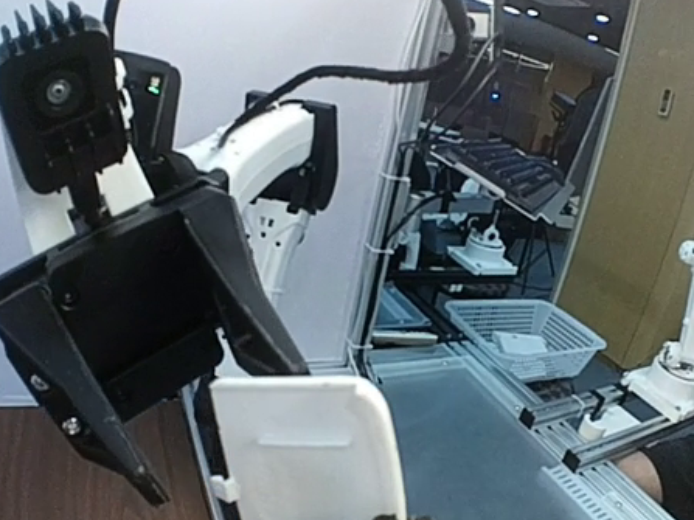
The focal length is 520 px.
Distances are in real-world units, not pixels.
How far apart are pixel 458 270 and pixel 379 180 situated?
0.667 metres

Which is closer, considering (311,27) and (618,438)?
(311,27)

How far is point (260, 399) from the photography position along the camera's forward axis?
0.091 meters

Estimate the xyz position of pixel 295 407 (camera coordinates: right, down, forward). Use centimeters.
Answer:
(-0.9, 2.6, 8.9)

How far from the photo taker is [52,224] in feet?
0.674

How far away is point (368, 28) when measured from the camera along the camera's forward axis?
0.670m

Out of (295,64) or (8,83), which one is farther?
(295,64)

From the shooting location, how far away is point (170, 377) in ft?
0.620

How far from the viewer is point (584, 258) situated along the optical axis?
2.864 m

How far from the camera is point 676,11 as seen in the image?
2.156 meters

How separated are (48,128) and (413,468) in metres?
0.642

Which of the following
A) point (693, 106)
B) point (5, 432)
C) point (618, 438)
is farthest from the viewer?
point (693, 106)

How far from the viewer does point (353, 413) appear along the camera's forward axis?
8.7 cm

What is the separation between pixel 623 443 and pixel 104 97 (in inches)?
33.38

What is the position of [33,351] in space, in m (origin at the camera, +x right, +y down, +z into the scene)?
(-0.090, 0.025, 0.131)

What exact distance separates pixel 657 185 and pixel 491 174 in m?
2.197

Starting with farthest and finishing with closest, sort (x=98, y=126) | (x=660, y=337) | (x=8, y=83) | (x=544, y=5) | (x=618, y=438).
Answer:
(x=544, y=5), (x=660, y=337), (x=618, y=438), (x=98, y=126), (x=8, y=83)

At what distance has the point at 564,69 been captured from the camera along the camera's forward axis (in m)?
3.846

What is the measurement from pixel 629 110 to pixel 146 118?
291.5 cm

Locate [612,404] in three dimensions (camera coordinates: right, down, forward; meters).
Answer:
(0.487, 0.269, 0.855)

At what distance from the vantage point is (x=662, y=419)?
0.786m

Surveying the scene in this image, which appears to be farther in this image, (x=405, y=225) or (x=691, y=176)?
(x=691, y=176)
